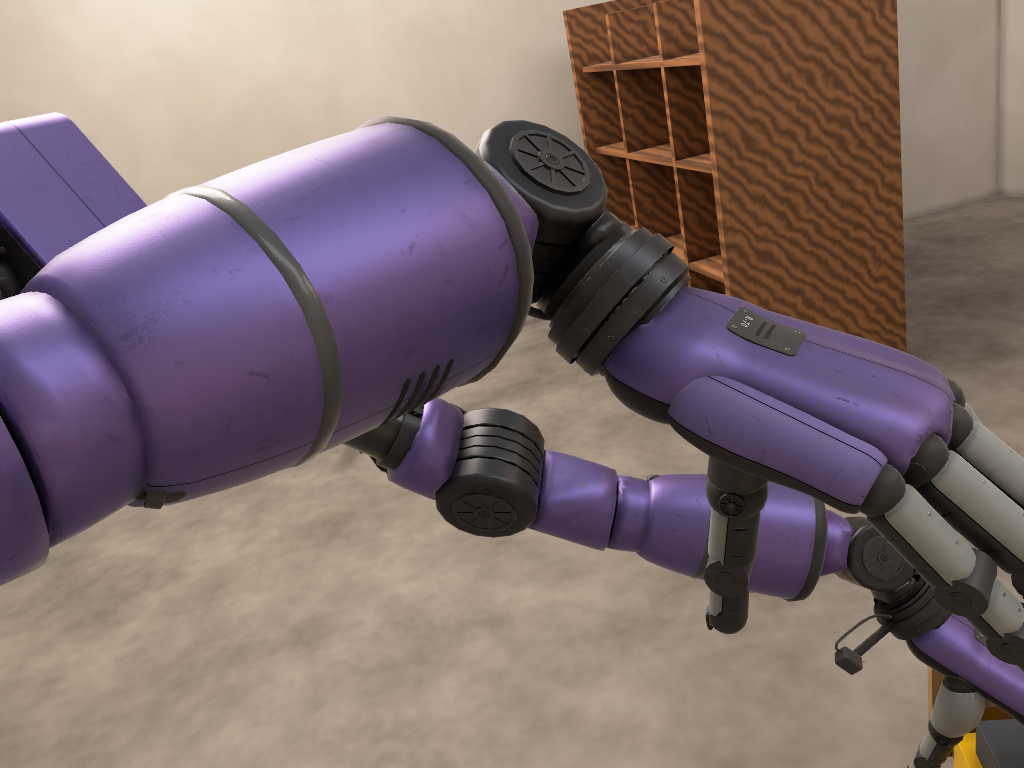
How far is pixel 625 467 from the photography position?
2.285m

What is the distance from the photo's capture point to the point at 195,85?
297.7cm

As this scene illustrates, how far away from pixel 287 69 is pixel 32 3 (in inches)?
31.80

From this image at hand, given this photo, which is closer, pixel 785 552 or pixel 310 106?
pixel 785 552

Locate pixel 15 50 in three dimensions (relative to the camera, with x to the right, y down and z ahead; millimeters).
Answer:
(-1619, -1087, 2806)

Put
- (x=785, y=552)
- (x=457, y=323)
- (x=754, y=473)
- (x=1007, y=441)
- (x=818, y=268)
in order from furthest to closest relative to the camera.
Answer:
(x=818, y=268)
(x=1007, y=441)
(x=785, y=552)
(x=754, y=473)
(x=457, y=323)

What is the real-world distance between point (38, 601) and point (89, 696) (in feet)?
1.791

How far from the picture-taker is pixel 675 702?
4.854 ft

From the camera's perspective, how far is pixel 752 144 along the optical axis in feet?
7.303

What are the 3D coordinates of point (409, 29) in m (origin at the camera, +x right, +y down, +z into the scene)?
(-0.370, -1.279, 3.105)

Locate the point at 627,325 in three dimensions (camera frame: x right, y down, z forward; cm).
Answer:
(6.3, -3.2, 46.7)

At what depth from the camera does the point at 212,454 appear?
323 millimetres

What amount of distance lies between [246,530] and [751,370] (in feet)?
7.051

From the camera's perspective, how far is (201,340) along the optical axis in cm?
30.8

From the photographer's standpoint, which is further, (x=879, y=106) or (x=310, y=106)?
(x=310, y=106)

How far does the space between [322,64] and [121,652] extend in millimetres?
2082

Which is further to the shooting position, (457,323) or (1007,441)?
(1007,441)

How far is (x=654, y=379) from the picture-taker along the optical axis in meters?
0.456

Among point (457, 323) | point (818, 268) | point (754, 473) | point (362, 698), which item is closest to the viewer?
point (457, 323)

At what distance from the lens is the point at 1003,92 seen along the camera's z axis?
150.37 inches

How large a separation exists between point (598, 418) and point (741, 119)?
936 mm

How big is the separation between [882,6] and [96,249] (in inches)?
93.31

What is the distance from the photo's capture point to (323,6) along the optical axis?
3.007 m
